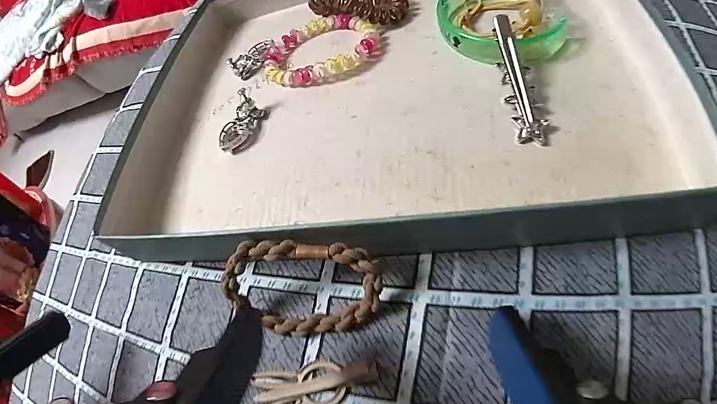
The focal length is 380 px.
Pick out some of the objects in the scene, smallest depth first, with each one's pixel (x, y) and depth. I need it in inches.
1. brown braided hair tie: [358, 259], 5.1 in
2. silver pendant: [531, 128], 5.9 in
3. colorful beaded bracelet: [369, 47], 7.8 in
4. silver pendant: [237, 133], 7.8 in
5. silver pendant: [244, 65], 8.9 in

